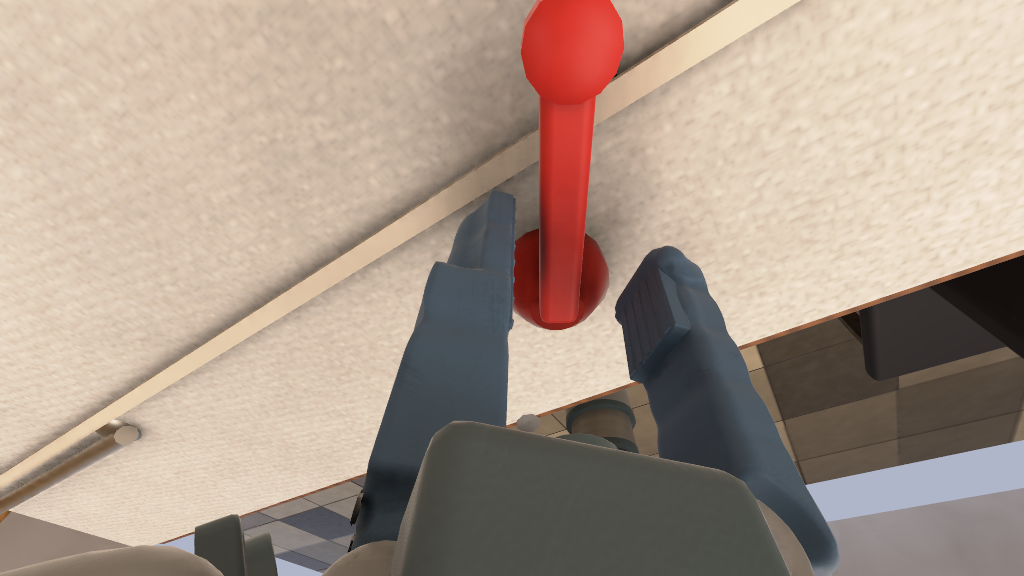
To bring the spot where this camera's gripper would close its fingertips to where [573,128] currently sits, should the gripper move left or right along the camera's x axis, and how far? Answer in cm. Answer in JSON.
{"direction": "right", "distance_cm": 2.0}

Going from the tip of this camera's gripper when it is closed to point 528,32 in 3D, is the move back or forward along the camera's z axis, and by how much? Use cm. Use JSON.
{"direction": "back", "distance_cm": 5.6}

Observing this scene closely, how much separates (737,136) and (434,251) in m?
0.138

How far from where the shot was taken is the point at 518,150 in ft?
0.483

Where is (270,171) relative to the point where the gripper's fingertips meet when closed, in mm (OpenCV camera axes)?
(-100, -28, 13)

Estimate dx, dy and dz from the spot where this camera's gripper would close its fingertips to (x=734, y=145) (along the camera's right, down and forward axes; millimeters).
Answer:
(91, -35, 2)

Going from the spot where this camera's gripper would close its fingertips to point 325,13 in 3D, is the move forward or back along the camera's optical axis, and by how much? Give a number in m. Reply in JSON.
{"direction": "back", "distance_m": 0.022}

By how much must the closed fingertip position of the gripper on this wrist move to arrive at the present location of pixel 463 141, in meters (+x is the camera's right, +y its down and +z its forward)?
(-0.017, -0.037, 0.003)

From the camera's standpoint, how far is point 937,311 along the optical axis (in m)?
0.662

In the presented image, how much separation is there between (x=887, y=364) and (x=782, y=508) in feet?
3.176

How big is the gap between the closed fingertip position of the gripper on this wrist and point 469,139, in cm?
4.0

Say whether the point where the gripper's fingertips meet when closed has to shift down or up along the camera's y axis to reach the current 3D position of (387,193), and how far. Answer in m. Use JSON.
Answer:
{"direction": "up", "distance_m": 0.020}

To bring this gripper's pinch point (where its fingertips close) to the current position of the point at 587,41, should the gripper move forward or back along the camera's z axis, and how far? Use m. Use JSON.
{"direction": "back", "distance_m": 0.057}

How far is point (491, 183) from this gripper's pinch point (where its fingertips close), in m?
0.023

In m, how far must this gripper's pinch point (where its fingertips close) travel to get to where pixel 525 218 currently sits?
0.028

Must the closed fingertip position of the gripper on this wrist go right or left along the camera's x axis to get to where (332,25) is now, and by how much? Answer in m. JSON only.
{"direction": "left", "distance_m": 0.058}

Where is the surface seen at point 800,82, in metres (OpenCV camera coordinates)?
(0.104, -0.074, 0.137)

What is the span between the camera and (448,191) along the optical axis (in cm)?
15.8

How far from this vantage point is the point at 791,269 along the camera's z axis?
0.619 ft

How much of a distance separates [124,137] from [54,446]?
31.0 cm
